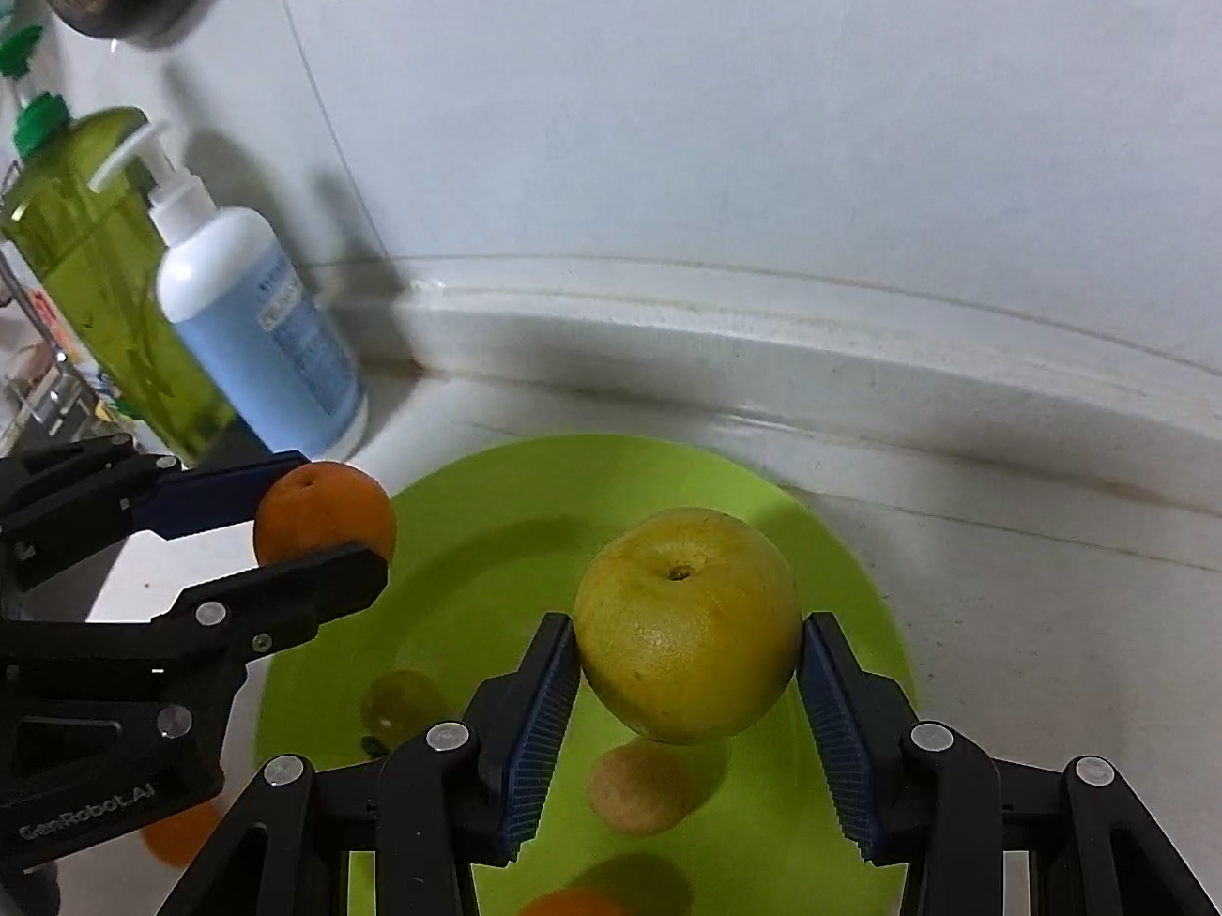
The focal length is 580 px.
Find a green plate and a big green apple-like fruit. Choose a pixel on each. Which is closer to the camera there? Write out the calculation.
Green plate: pixel (755, 902), depth ≈ 12.3 cm
Big green apple-like fruit: pixel (687, 610), depth ≈ 10.1 cm
Comparison: 10.1 < 12.3
Closer: big green apple-like fruit
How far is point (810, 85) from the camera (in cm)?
13.6
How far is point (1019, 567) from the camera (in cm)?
18.4
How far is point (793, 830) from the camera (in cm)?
13.5
